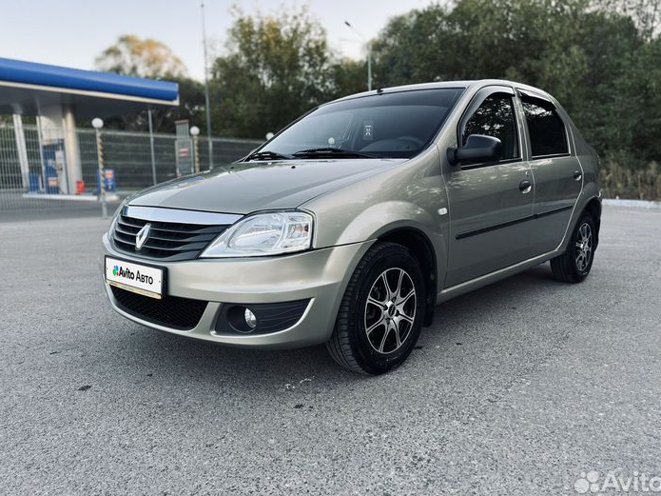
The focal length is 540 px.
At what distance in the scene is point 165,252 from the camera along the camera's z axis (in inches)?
107

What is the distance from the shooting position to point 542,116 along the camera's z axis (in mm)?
4413

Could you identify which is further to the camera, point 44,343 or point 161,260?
point 44,343

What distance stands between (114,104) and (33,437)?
20.1 m

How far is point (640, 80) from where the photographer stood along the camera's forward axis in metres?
17.7

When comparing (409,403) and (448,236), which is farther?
(448,236)

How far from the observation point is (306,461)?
2164 millimetres

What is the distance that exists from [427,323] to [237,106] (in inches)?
1269

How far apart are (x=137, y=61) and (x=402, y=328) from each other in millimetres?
62635

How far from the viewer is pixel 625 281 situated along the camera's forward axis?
5.14 m

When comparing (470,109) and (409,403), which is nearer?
(409,403)

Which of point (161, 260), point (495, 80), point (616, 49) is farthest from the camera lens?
point (616, 49)

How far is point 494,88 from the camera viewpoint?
12.7 ft

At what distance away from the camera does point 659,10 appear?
2435 centimetres

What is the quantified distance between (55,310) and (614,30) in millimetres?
26592

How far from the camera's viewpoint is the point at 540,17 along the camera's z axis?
73.6ft

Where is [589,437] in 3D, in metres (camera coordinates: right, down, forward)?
(1.10, 0.80, 2.29)

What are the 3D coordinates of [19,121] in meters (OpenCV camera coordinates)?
(-13.75, -5.59, 24.09)

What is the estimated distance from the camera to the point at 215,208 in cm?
269

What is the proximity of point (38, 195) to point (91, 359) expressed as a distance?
45.5 ft

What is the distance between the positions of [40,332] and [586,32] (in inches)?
999

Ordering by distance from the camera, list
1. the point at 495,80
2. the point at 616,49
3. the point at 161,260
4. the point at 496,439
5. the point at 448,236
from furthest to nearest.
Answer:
the point at 616,49 > the point at 495,80 > the point at 448,236 > the point at 161,260 > the point at 496,439

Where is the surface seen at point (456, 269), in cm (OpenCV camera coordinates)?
(79, 14, 341)
